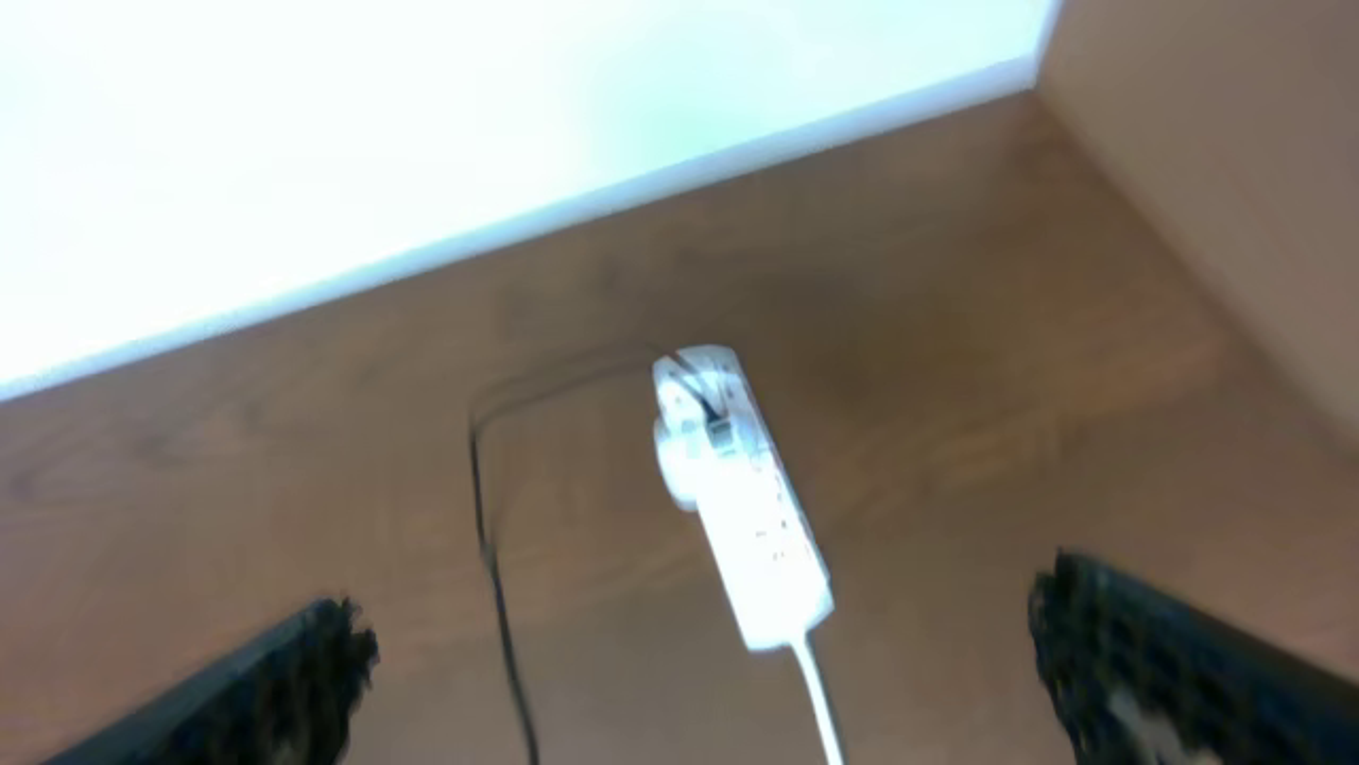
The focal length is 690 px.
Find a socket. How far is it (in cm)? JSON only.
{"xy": [731, 500], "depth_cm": 48.1}
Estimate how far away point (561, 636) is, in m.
0.48
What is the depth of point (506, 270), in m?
0.64
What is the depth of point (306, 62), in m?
0.47
